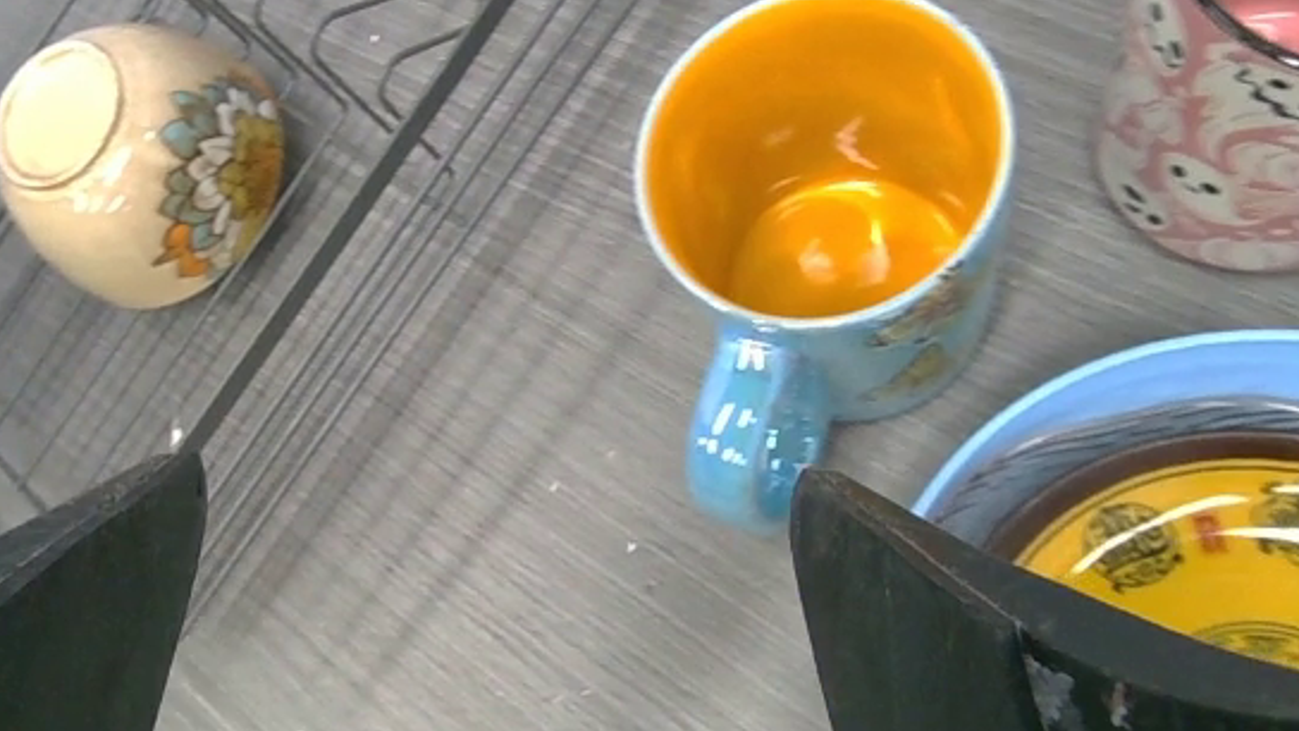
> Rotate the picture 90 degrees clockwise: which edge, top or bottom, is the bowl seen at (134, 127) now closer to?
Top.
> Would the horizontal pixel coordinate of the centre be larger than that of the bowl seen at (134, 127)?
Yes.
